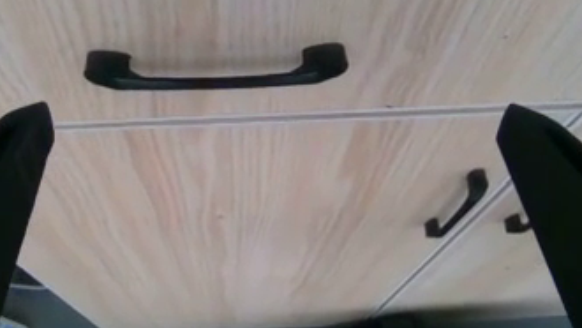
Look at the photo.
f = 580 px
What's the camera depth reading for pixel (247, 129)? Approx. 0.339 meters
How far is pixel (166, 309) from where the picture was taken? Approx. 0.762 meters
How far are pixel (37, 297) and pixel (166, 309) from each other? Approx. 0.330 meters
